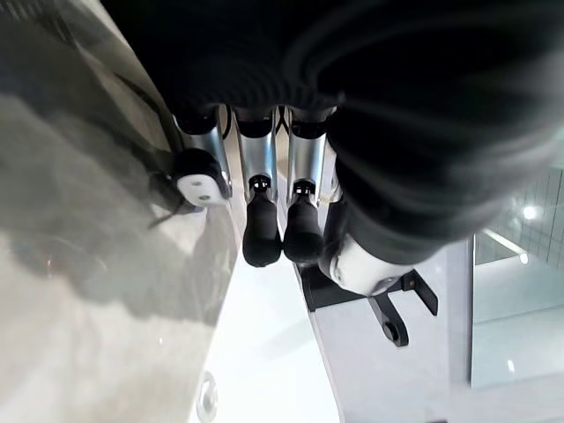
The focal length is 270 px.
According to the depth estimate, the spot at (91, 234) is 6.5 cm from the camera.
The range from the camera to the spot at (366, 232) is 7.9 cm.
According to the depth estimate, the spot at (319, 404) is 50.2 cm from the camera.
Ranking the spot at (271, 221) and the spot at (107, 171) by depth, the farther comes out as the spot at (271, 221).
